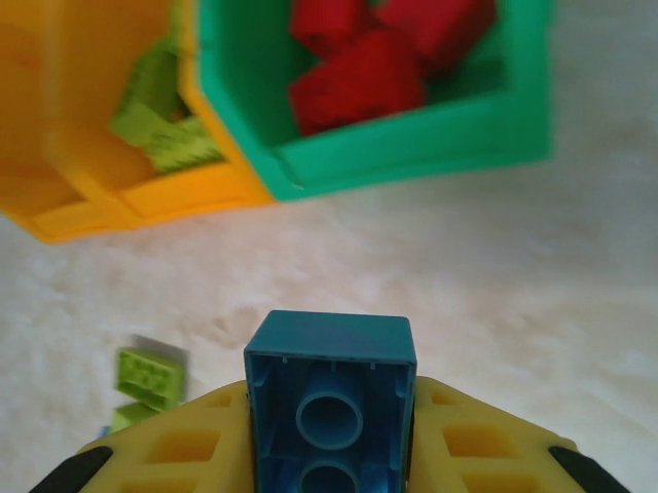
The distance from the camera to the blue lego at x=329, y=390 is 7.4 centimetres.
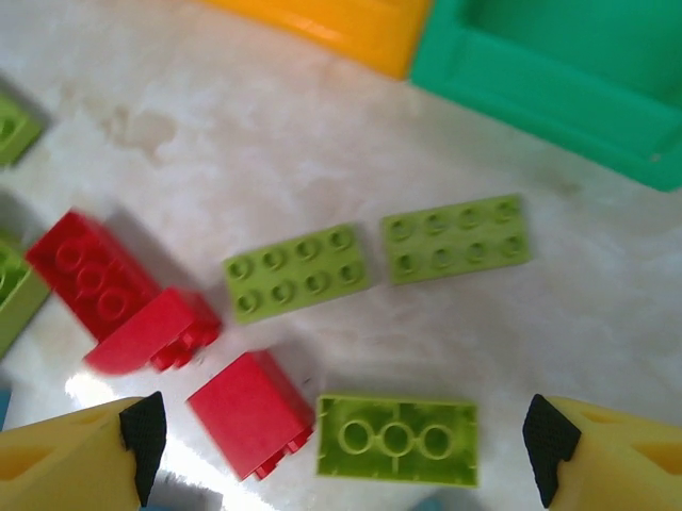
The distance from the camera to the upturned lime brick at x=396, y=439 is 17.0 centimetres.
